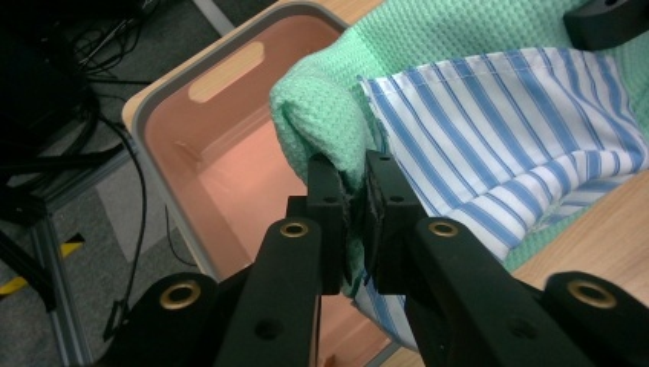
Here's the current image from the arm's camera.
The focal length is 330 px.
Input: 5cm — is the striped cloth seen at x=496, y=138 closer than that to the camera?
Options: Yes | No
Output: No
